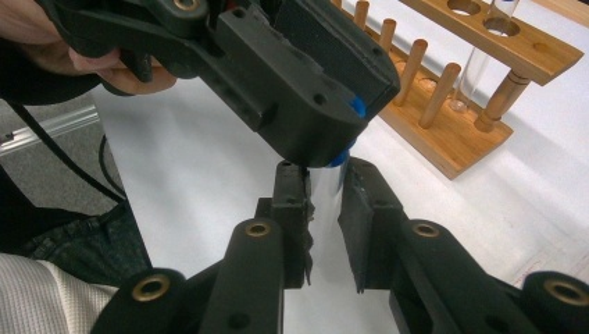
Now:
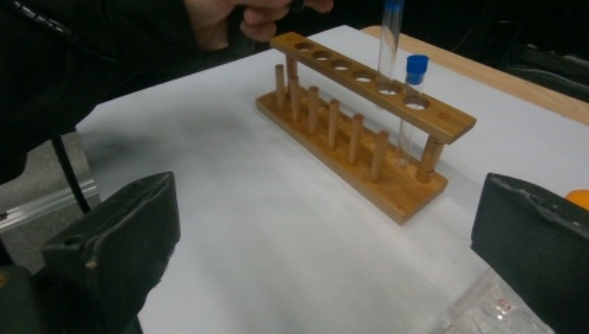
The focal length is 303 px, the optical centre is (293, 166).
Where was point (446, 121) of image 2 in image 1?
[542, 54]
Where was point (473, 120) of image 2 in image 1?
[579, 54]
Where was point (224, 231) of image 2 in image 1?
[246, 173]
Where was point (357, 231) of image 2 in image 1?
[400, 183]
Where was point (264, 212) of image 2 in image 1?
hidden
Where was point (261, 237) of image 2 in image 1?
hidden
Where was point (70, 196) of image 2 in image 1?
[75, 121]
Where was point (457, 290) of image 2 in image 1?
[514, 258]
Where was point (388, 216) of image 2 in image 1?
[436, 168]
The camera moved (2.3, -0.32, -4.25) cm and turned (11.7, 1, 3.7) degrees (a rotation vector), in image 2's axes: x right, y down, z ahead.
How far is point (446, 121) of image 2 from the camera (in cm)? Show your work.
Match in image 1: (542, 54)
Lens distortion: small
With the camera's turn undone = (542, 54) rotated by (-11.7, -1, -3.7) degrees = (515, 107)
Shift in x = 515 − 446 = 69 px
Pixels from centre = 515 − 293 = 222 px
Depth = (focal length × move right − pixels from centre × move ahead) / shift = (303 × 2.3 − 222 × (-4.25)) / 69 = (696.9 − (-943.5)) / 69 = 1640.4 / 69 = 23.8 cm
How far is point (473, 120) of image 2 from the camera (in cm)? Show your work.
Match in image 1: (579, 54)
Lens distortion: small
With the camera's turn undone = (579, 54) rotated by (-11.7, -1, -3.7) degrees = (548, 105)
Shift in x = 548 − 473 = 75 px
Pixels from centre = 548 − 293 = 255 px
Depth = (focal length × move right − pixels from centre × move ahead) / shift = (303 × 2.3 − 255 × (-4.25)) / 75 = (696.9 − (-1083.75)) / 75 = 1780.65 / 75 = 23.7 cm
